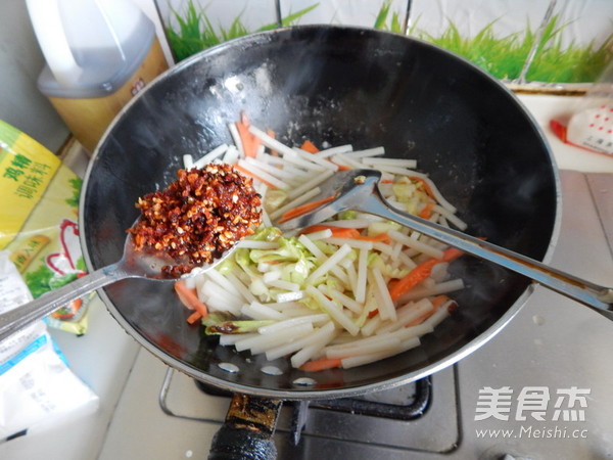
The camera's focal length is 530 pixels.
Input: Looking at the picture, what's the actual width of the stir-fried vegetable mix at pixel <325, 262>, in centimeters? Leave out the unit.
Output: 20.8
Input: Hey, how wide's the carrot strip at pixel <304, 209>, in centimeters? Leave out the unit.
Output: 0.6
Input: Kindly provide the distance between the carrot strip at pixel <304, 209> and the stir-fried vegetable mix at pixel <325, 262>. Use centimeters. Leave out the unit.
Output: 4.8
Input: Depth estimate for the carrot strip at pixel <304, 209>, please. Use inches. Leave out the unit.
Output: 16.2
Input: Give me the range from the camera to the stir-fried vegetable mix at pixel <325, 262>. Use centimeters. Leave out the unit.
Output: 39.1
